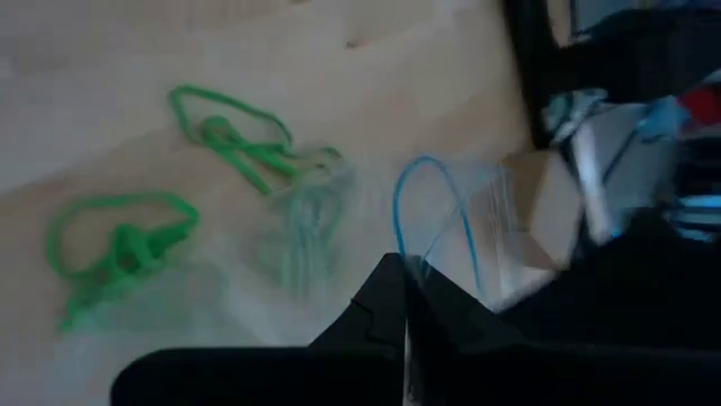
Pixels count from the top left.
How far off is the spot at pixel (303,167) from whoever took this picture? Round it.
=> Approx. 10 inches.
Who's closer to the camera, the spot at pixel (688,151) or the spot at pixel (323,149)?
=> The spot at pixel (323,149).
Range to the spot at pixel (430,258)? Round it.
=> Approx. 14 inches.
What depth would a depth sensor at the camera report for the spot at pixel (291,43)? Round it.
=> Approx. 10 inches.
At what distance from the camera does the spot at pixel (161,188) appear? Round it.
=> Approx. 8 inches.
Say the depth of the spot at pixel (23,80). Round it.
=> Approx. 7 inches.
